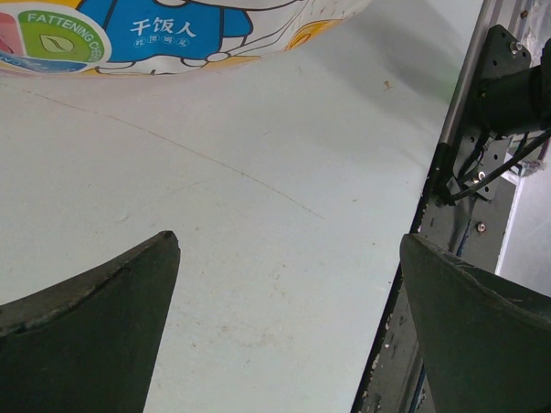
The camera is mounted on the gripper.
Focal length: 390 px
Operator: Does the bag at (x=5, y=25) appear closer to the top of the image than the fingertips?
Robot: Yes.
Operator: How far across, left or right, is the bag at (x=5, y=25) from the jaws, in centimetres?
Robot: 10.2 cm left, approximately.
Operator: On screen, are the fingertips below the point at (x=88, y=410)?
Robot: No.
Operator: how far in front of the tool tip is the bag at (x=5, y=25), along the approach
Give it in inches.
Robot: It's 2.3 in.
